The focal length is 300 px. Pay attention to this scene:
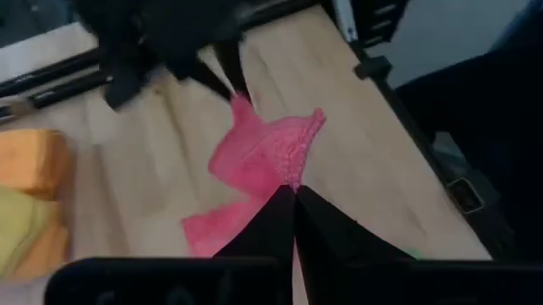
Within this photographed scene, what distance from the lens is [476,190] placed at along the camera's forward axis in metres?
0.367

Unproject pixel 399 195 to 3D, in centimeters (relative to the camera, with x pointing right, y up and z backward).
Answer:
(18.0, -6.1, -42.2)

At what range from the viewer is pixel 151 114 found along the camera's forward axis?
0.507m

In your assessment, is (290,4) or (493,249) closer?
(493,249)

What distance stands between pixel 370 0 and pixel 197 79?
1.621 ft

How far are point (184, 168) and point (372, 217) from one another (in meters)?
0.286

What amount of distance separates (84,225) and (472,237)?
544 mm

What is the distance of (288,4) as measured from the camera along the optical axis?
563mm

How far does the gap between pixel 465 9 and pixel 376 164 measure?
1560 millimetres

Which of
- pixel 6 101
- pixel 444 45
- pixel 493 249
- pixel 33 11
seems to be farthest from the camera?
pixel 33 11

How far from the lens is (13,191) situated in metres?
0.378

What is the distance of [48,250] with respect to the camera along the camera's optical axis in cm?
39.2

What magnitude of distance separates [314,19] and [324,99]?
0.572 ft

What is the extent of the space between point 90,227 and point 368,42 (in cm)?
67.7

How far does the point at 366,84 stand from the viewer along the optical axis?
0.496 metres

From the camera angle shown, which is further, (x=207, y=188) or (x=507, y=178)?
(x=507, y=178)

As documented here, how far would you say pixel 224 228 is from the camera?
0.422m

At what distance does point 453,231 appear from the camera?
39.8 centimetres

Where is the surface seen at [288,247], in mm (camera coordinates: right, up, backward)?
(4, -20, -64)

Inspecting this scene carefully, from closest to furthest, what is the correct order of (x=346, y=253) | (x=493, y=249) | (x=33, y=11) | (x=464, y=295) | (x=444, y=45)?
(x=464, y=295) → (x=346, y=253) → (x=493, y=249) → (x=444, y=45) → (x=33, y=11)

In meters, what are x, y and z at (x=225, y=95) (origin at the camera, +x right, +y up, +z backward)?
(-0.043, 0.053, -0.280)

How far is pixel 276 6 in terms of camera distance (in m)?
0.562

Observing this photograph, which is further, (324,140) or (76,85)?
(76,85)
